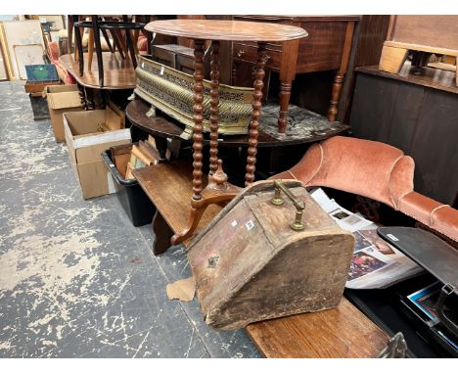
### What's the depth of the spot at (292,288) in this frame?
About 1.34 metres.

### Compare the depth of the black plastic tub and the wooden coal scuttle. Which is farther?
The black plastic tub.

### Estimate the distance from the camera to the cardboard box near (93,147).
About 2.41 metres.

